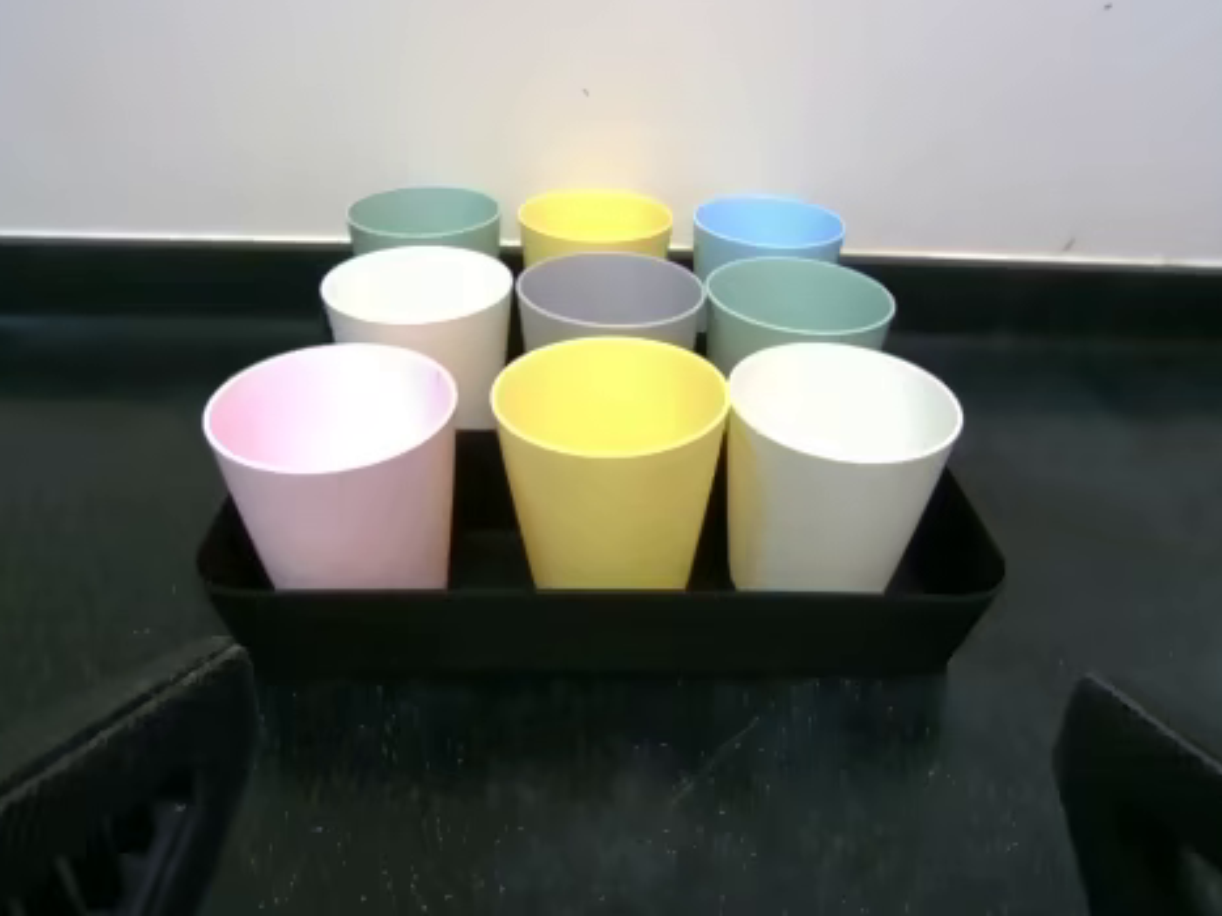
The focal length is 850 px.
Edge to edge, how wide is the white cup seen at (843, 414)? Measure in metres. Digits only.
0.066
